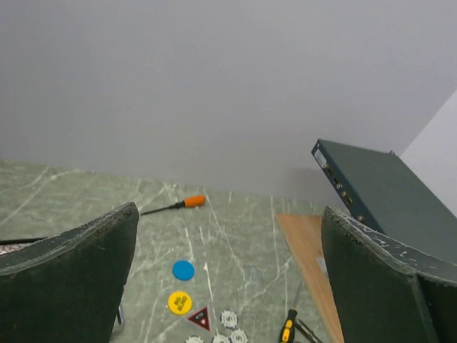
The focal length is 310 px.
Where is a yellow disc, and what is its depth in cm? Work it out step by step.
Position in the image: (180, 302)
Edges: (168, 302), (192, 302)
Size in the image = 192 - 168 = 24 px
Real size ≈ 5.0 cm
Distance from the camera = focal length × real size / size in the image = 310 × 5.0 / 24 = 64.6 cm
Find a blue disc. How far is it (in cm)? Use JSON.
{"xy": [183, 270], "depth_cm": 70.2}
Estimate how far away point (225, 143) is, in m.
0.866
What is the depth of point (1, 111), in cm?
67.5
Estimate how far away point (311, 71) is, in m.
0.778
